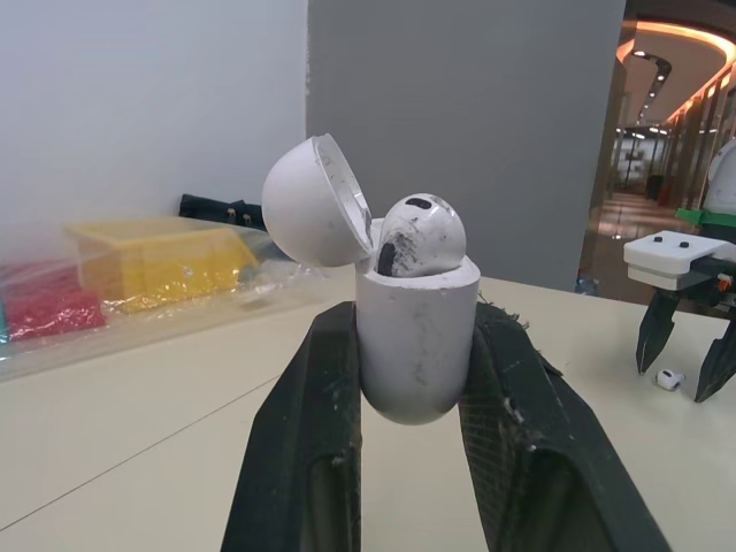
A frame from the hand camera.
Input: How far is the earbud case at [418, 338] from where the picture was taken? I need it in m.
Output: 0.071 meters
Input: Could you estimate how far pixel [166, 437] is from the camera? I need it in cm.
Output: 27.9 centimeters
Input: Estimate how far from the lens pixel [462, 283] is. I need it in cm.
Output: 7.0 centimeters
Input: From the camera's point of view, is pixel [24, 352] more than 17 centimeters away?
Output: Yes
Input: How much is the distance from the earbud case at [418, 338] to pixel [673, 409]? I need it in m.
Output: 0.339 meters
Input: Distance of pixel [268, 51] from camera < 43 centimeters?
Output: No
